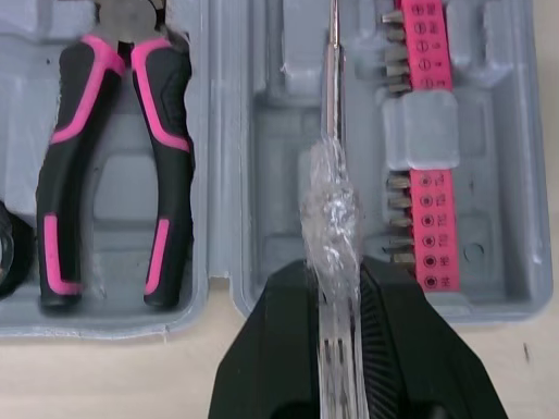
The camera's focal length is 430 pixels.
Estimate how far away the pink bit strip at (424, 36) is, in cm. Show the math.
Real size ≈ 1.7 cm
Edge pixels: (405, 39), (445, 33)
Apparent size = √((445 - 405)² + (39 - 33)²) = 40 px
Depth = focal length × real size / apparent size = 430 × 1.7 / 40 = 18.3 cm
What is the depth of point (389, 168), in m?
0.168
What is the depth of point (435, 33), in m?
0.169
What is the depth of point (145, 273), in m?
0.164
